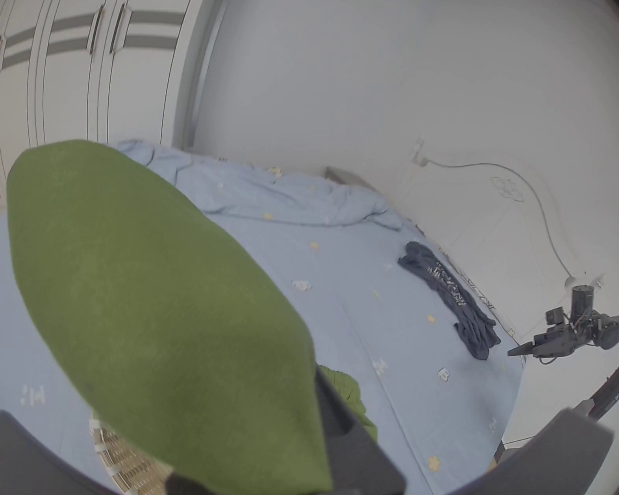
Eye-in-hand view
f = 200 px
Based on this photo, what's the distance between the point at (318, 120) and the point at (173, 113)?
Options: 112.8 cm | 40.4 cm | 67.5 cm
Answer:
112.8 cm
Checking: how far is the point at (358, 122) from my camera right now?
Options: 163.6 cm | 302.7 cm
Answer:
163.6 cm
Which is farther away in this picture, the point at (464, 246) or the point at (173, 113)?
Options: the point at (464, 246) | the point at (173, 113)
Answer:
the point at (464, 246)
